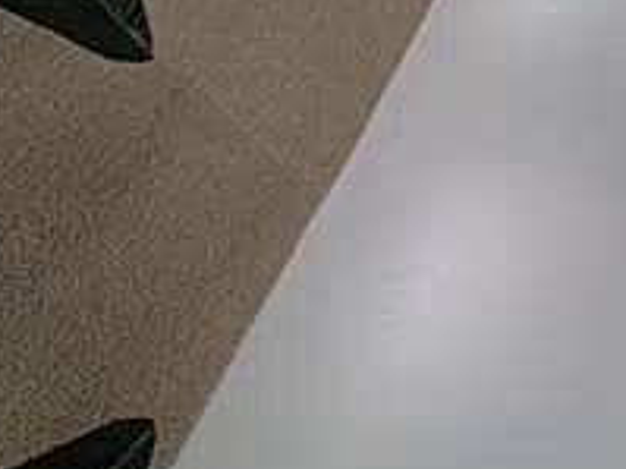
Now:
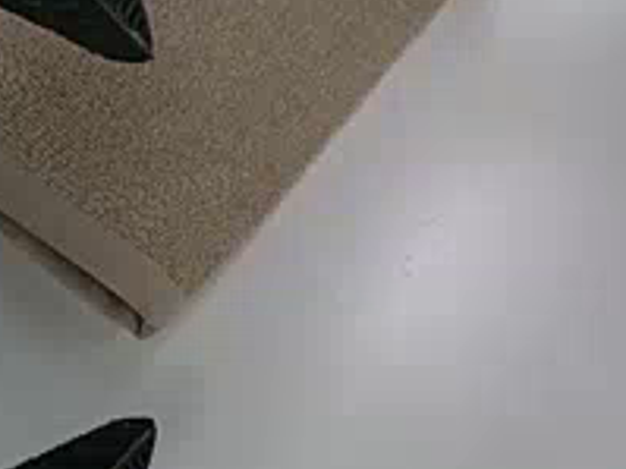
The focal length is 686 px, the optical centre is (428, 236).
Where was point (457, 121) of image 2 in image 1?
[424, 174]
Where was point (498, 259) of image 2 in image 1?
[476, 299]
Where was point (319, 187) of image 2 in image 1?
[296, 257]
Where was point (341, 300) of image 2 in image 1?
[326, 359]
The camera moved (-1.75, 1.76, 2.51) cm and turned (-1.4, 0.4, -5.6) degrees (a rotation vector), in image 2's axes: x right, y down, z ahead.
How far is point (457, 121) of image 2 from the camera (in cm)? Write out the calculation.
Same point in image 1: (424, 174)
Lens distortion: small
Without the rotation = (424, 174) rotated by (1.4, -0.4, 5.6) degrees = (426, 157)
Disparity in y = 157 - 121 = 36 px
Pixels from centre = 157 - 236 = -79 px
Depth = (focal length * move down - pixels from centre * move ahead) / disparity = (686 * 1.76 - (-79) * 2.51) / 36 = (1207.36 - (-198.29)) / 36 = 1405.65 / 36 = 39.0 cm
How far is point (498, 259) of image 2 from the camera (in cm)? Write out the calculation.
Same point in image 1: (476, 299)
Lens distortion: small
Without the rotation = (476, 299) rotated by (1.4, -0.4, 5.6) degrees = (466, 286)
Disparity in x = 466 - 498 = -32 px
Pixels from centre = 466 - 428 = 38 px
Depth = (focal length * move right - pixels from centre * move ahead) / disparity = (686 * (-1.75) - 38 * 2.51) / (-32) = (-1200.5 - 95.38) / (-32) = -1295.88 / (-32) = 40.5 cm
